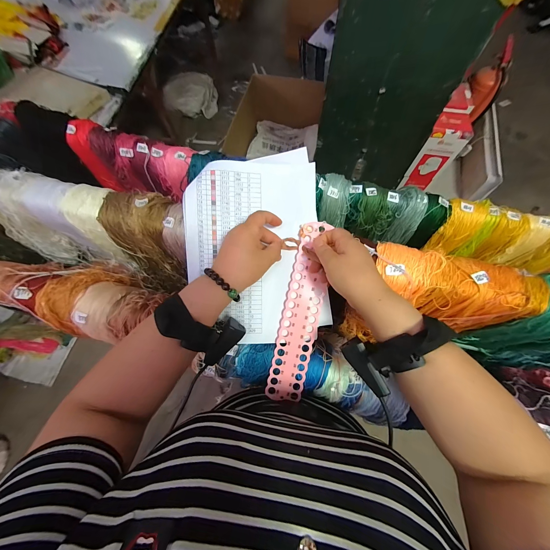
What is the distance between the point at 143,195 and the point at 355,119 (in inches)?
31.32

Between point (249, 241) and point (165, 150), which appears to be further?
point (165, 150)

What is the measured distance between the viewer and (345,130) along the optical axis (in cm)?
89.8

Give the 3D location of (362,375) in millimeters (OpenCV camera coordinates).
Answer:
(109, 125, 290)

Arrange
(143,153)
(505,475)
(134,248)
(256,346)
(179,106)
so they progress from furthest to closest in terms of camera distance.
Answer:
(179,106) > (143,153) > (134,248) > (256,346) > (505,475)

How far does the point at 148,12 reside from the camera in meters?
1.53

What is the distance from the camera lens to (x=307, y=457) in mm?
221

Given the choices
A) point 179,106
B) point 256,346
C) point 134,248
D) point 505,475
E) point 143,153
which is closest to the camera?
point 505,475

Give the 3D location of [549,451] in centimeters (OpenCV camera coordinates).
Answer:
(24.6, 15.8, 20.9)

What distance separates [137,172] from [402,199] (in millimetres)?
636

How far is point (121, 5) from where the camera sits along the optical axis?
1.61 meters

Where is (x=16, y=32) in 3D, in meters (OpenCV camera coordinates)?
(-1.494, -1.400, 1.347)

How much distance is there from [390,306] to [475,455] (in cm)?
15.6

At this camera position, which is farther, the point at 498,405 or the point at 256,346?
the point at 256,346

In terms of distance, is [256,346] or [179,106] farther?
[179,106]

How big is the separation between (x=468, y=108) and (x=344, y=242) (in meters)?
1.07

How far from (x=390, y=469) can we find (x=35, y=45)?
7.551 ft

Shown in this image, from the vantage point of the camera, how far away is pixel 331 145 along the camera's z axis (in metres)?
0.97

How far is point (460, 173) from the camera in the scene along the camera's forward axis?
4.369ft

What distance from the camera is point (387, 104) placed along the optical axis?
2.565 feet

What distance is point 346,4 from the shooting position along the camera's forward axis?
60.6 centimetres

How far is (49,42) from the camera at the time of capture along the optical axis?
1.38 meters

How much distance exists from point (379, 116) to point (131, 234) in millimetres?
891
